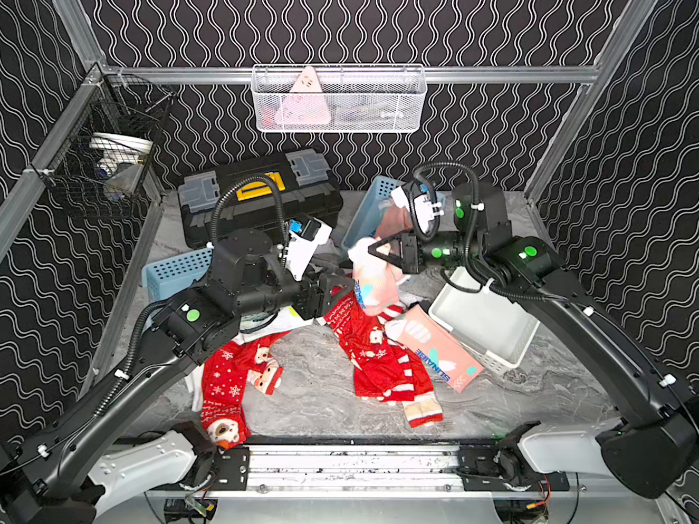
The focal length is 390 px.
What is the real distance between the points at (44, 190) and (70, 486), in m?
0.533
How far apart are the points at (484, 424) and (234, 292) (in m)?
0.637
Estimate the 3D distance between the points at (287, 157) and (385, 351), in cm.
55.7
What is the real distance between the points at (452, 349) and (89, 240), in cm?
86.2
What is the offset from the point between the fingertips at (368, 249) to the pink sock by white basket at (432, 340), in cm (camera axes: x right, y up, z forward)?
16.1, -20.7, 17.4
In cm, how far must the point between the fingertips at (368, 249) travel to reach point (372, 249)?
1.1
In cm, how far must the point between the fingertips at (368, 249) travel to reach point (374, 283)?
7.2
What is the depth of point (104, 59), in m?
0.931
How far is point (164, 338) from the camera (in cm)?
46.2
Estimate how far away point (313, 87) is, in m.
0.904
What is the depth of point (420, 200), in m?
0.622
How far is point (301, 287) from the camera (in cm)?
57.1
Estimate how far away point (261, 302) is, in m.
0.544
